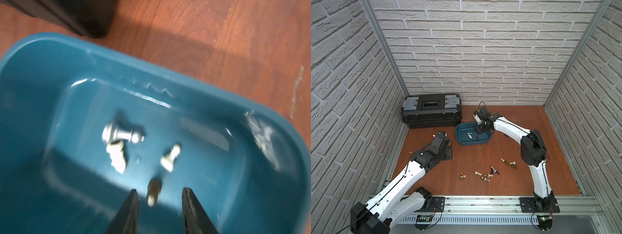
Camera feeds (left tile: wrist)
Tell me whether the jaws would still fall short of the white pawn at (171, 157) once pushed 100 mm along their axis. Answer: Nope.
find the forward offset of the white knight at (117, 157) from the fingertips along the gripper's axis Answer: Around 60 mm forward.
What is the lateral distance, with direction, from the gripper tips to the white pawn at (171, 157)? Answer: Roughly 8 mm right.
